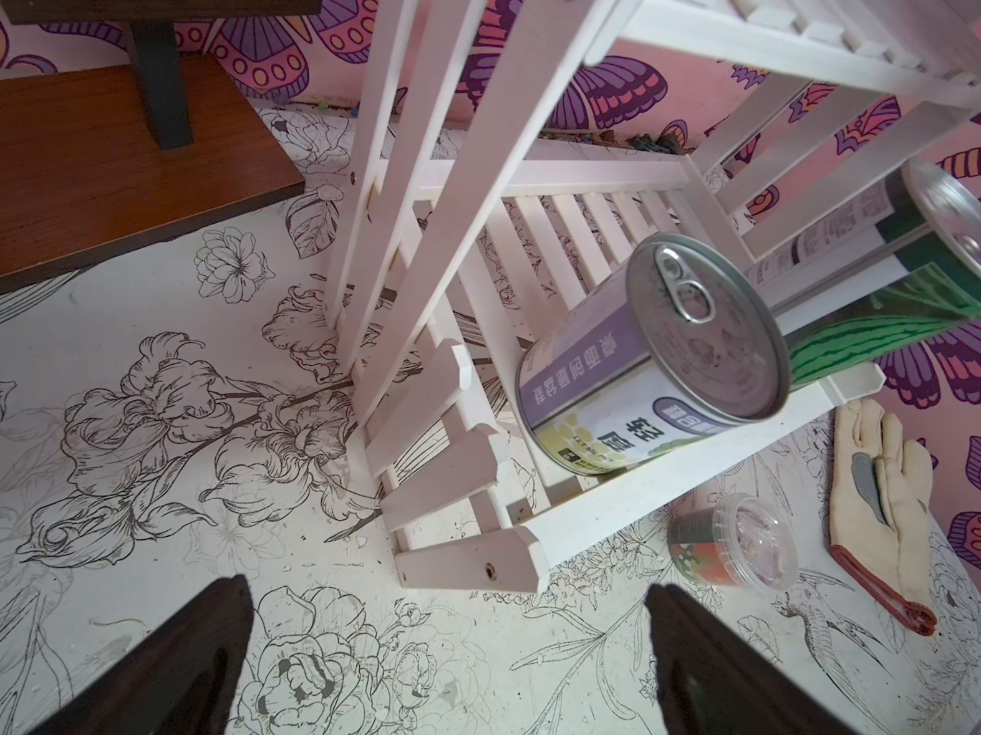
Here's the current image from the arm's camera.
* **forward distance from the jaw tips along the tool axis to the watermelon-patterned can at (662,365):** 6 centimeters.
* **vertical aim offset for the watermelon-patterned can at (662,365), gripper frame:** 3 centimeters up.
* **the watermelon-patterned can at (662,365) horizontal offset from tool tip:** 7 centimeters right.
